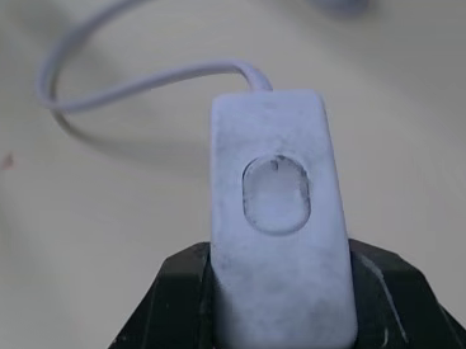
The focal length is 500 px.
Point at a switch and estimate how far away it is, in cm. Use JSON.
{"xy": [277, 223], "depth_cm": 8.6}
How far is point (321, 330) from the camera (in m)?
0.079
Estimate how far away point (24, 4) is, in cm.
25.7
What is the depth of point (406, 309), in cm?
6.9
